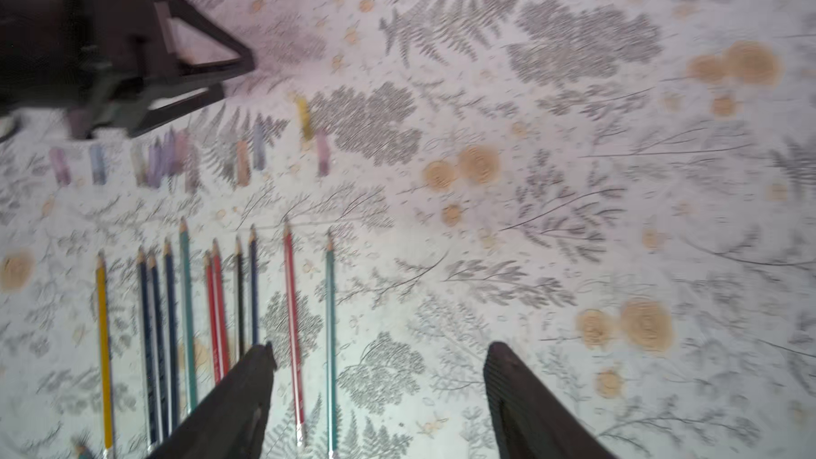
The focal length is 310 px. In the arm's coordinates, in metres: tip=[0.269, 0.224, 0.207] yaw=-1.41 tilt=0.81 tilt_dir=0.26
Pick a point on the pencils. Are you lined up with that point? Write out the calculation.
Pencils: pixel (213, 324)
Where the gripper would land if lowered straight down: (399, 330)
Error right in the image ~ -0.173 m
Error up in the image ~ 0.002 m
Image right, in the arm's axes = (cos(yaw), sin(yaw)) = (cos(-1.41), sin(-1.41)) = (0.160, -0.987)
Image up, in the arm's axes = (-sin(yaw), cos(yaw)) = (0.987, 0.160)
Move = error right * image right + error up * image up = -0.173 * (0.160, -0.987) + 0.002 * (0.987, 0.160) = (-0.026, 0.171) m
Goal = tip + move = (0.269, 0.224) + (-0.026, 0.171) = (0.243, 0.395) m
Distance to move = sqrt((-0.026)**2 + 0.171**2) = 0.173 m
Lined up (within 0.02 m)? 0.173 >= 0.02, so no
